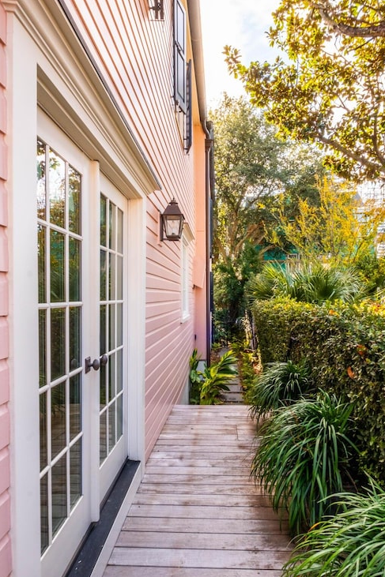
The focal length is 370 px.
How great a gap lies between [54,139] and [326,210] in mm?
8406

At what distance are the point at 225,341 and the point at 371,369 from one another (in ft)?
38.2

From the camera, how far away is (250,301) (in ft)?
36.2

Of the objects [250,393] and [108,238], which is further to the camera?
[250,393]

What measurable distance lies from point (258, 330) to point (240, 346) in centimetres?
444

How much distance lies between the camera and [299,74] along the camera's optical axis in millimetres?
5300

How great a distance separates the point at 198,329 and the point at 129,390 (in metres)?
6.95

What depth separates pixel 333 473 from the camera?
83.1 inches

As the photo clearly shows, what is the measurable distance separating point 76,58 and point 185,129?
5180 millimetres

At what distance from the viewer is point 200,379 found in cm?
700

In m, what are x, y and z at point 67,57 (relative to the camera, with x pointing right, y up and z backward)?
(-0.47, 0.88, -1.46)

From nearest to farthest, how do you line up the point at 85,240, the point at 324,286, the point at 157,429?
the point at 85,240
the point at 157,429
the point at 324,286

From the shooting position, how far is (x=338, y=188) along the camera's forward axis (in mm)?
8985

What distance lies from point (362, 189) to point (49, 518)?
9.52 metres

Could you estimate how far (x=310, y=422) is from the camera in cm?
234

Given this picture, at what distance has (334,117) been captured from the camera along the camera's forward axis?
5283mm

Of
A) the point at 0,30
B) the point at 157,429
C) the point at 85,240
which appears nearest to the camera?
the point at 0,30

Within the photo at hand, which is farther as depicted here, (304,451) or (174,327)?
(174,327)

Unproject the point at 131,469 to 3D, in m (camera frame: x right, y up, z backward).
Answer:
(-0.44, -1.32, -2.67)

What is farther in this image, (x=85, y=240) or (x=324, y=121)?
(x=324, y=121)

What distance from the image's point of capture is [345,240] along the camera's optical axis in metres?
7.94

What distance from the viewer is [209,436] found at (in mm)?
3726

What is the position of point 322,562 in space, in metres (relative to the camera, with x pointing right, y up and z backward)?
(0.56, -1.19, -1.53)
